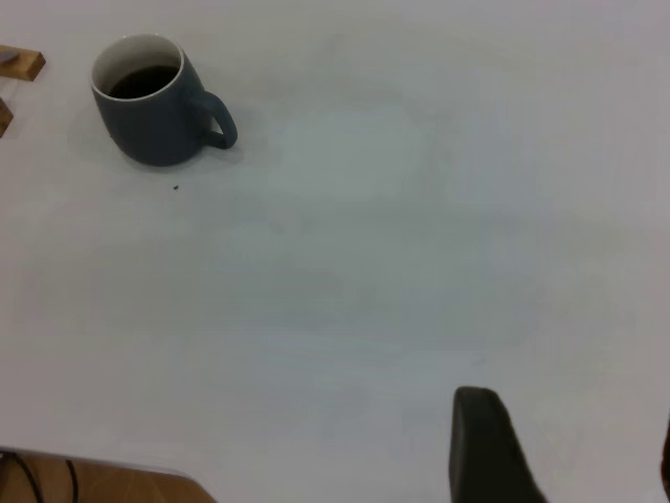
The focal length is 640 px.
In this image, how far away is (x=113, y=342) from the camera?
0.46 meters

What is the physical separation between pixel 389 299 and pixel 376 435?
3.88 inches

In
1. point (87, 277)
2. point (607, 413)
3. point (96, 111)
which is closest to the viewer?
point (607, 413)

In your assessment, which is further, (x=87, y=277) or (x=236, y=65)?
(x=236, y=65)

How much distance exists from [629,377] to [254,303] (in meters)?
0.26

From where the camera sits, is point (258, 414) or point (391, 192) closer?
point (258, 414)

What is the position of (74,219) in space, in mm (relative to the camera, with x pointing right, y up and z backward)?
(-200, 29, -505)

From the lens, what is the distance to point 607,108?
0.54 meters

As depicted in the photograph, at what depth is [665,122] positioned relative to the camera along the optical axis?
0.53 metres

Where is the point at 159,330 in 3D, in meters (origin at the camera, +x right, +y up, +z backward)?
(-0.122, -0.053, -0.458)

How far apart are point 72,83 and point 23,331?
0.24 metres

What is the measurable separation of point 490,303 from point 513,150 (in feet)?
0.46

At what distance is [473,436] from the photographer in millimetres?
101

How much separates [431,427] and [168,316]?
7.92 inches

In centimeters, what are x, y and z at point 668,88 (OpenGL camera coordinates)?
(29.1, 14.4, -55.0)

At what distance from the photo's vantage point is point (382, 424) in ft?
1.38

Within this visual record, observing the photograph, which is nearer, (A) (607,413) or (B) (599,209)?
(A) (607,413)

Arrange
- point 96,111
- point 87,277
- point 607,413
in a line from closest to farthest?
point 607,413
point 87,277
point 96,111

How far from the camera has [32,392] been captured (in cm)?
43.9

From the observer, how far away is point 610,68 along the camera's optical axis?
563mm

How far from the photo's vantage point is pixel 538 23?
591 millimetres

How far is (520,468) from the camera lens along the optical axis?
9.0 centimetres

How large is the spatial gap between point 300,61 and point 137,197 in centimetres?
19.3
